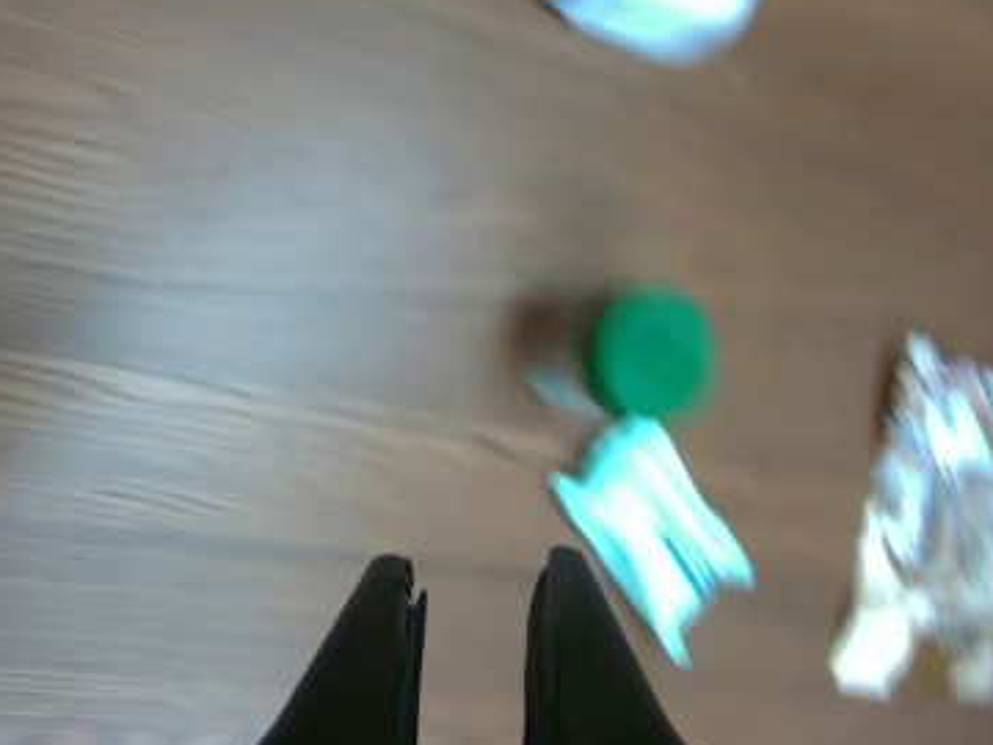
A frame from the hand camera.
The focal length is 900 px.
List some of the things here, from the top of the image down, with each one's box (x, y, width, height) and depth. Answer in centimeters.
- jar with green lid: [527, 287, 193, 132], 42.1 cm
- crumpled clear plastic bag: [549, 419, 207, 249], 51.6 cm

